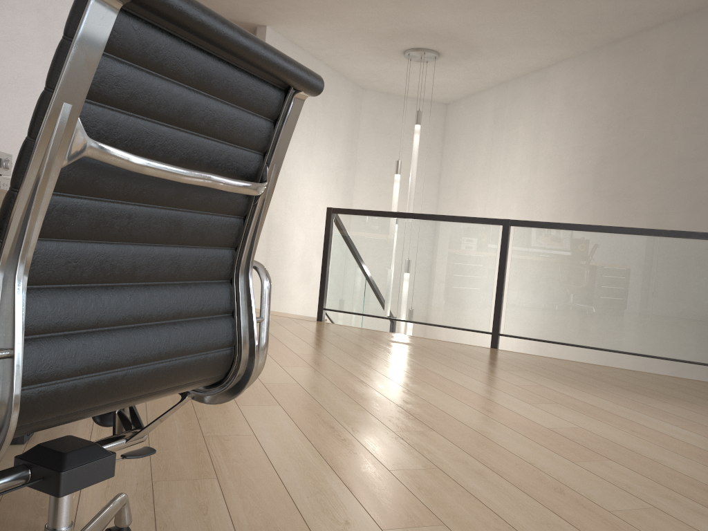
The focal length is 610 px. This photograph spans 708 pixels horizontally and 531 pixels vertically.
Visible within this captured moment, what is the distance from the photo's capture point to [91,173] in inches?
29.7

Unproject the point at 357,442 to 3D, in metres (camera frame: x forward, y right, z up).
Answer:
(2.20, 0.01, -0.64)

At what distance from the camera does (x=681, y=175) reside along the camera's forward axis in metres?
4.67

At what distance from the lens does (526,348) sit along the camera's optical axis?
6.30 m

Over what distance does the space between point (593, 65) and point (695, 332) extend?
275 cm

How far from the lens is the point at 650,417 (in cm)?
299

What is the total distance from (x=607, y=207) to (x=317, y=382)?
3.51m

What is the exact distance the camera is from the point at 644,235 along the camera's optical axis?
4.29 meters

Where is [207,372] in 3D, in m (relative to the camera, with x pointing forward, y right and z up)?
(1.04, -0.25, -0.18)

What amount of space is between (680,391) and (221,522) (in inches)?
125

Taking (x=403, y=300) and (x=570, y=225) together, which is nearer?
(x=570, y=225)

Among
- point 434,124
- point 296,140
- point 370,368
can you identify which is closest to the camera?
point 370,368

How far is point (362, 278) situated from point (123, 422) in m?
4.12

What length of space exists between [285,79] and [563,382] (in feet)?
10.5

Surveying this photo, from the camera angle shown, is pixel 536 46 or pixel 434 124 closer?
pixel 536 46

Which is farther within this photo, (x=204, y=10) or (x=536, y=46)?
(x=536, y=46)

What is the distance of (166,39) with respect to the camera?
2.52 feet

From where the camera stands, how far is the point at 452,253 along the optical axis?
4897 mm

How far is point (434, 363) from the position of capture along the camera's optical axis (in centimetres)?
389

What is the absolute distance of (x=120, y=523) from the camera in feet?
4.25

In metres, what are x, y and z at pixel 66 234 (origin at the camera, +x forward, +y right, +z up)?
(0.76, -0.35, 0.04)

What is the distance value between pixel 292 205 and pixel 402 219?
1871mm

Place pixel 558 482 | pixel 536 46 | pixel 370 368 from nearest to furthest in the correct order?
pixel 558 482, pixel 370 368, pixel 536 46
